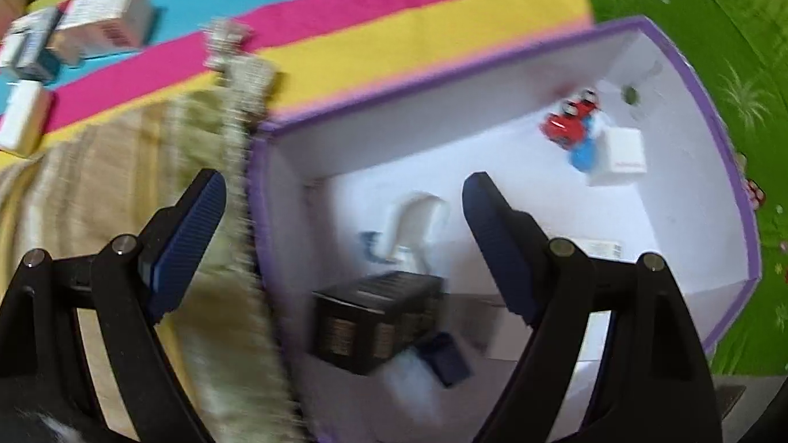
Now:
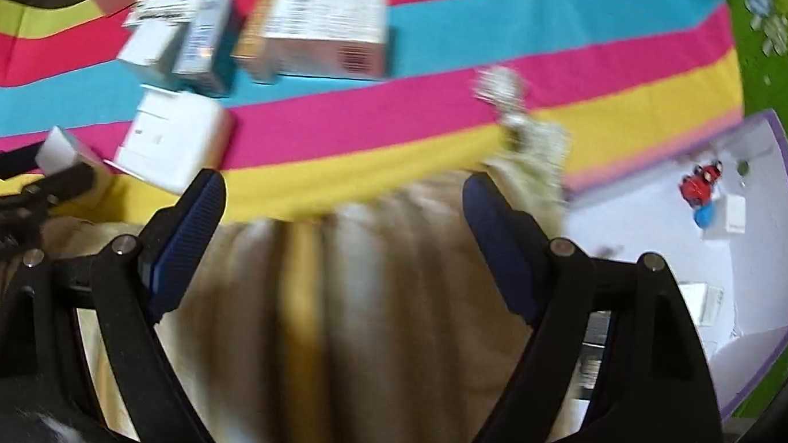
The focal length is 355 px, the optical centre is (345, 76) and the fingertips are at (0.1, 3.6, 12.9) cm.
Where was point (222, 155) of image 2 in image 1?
[43, 124]
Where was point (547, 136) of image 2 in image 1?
[235, 67]
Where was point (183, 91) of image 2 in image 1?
[24, 81]
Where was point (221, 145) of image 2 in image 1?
[42, 115]
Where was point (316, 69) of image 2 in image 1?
[100, 49]
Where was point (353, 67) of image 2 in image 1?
[117, 41]
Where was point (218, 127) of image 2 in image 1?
[37, 102]
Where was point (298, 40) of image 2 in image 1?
[76, 27]
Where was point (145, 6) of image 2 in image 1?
[15, 26]
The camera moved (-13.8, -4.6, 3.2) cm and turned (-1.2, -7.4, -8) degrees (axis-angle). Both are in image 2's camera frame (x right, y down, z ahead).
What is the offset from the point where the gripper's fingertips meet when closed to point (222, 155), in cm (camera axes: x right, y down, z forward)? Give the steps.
In image 1: (43, 124)
Lens distortion: too large to triangulate
Depth ≈ 20.1 cm
Right of the camera ≈ -7.4 cm
Down from the camera ≈ 4.8 cm
Offset = (right, down, depth) − fingertips = (-7.4, 4.8, 20.1) − (0.1, 3.6, 12.9) = (-7.5, 1.2, 7.2) cm
Between the fingers? no
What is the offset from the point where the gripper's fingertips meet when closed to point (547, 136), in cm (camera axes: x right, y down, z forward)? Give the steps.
In image 1: (235, 67)
Lens distortion: too large to triangulate
Depth ≈ 16.7 cm
Right of the camera ≈ 10.9 cm
Down from the camera ≈ 3.2 cm
Offset = (right, down, depth) − fingertips = (10.9, 3.2, 16.7) − (0.1, 3.6, 12.9) = (10.8, -0.4, 3.8) cm
Between the fingers? no
